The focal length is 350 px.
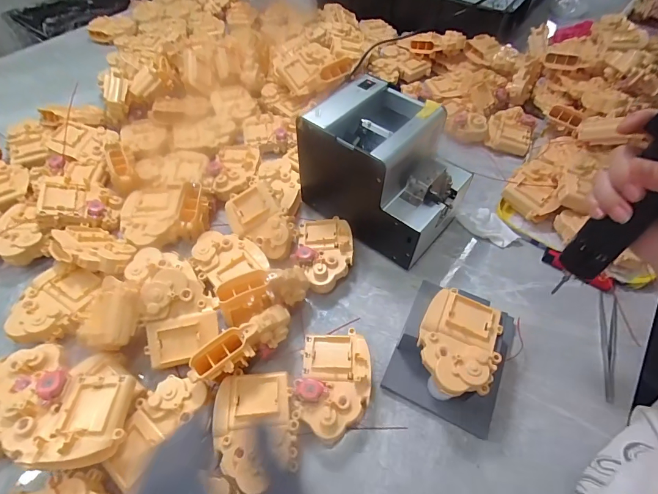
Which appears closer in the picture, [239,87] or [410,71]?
[239,87]

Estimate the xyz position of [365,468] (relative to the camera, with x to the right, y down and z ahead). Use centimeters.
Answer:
(3.3, 20.2, 32.4)

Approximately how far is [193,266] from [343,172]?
21.8 centimetres

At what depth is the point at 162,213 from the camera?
462mm

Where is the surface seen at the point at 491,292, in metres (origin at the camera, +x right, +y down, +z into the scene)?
(0.200, 0.056, 0.435)

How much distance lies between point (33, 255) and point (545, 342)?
0.61 meters

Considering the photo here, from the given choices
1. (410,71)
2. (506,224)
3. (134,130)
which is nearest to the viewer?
(506,224)

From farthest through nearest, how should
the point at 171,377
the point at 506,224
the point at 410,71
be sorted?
the point at 410,71, the point at 506,224, the point at 171,377

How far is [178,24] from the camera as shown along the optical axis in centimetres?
80.9

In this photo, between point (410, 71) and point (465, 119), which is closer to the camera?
point (465, 119)

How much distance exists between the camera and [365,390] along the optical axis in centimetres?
33.7

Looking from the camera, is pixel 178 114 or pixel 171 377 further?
pixel 178 114

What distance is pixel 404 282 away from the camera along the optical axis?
1.447 feet

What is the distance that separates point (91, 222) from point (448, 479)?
1.633ft

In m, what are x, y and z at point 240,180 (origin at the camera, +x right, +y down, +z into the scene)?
(-0.126, -0.094, 0.502)

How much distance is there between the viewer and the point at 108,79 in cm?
53.9

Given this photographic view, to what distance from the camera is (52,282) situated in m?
0.40

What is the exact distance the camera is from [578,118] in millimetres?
555

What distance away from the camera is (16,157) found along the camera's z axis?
1.753 ft

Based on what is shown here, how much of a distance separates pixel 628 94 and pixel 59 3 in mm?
1576

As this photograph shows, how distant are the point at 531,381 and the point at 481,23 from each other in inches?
33.25

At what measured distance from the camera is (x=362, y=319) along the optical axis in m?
0.41

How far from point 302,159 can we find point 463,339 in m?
0.28
